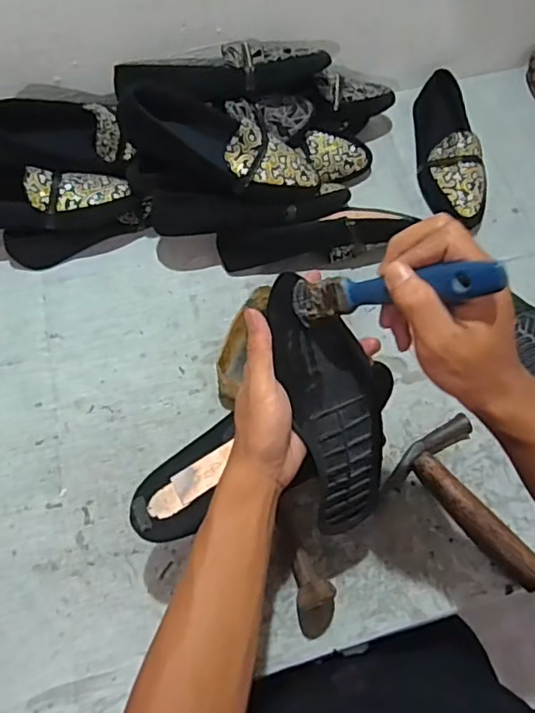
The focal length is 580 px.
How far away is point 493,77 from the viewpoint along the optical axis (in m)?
0.824

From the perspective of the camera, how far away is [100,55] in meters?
0.662

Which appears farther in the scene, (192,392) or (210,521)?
(192,392)

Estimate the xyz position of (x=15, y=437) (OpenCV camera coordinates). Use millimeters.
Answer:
(-274, 86, 646)

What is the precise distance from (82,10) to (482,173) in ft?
1.707

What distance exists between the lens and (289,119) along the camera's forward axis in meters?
0.702

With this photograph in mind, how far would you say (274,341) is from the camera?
42.2 centimetres

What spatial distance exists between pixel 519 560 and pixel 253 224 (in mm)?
463

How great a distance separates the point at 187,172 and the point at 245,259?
13.1 centimetres

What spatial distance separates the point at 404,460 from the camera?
0.627 m

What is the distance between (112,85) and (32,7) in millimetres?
115

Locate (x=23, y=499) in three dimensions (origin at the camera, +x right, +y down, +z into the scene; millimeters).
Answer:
(-254, 147, 622)

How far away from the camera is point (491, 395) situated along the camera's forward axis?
34.7 cm

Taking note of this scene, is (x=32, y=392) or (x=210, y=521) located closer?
(x=210, y=521)

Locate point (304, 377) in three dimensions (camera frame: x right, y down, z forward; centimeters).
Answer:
(2.8, 1.5, 43.4)

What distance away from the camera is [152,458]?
64.0cm

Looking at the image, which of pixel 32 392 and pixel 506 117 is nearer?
pixel 32 392

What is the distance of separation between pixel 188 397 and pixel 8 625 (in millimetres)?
278

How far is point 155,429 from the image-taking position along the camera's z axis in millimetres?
655

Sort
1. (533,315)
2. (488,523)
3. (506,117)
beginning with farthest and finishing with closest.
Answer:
(506,117), (533,315), (488,523)

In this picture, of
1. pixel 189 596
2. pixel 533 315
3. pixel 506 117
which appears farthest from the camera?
pixel 506 117

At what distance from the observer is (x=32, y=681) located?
1.826 ft

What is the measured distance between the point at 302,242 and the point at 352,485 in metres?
0.336
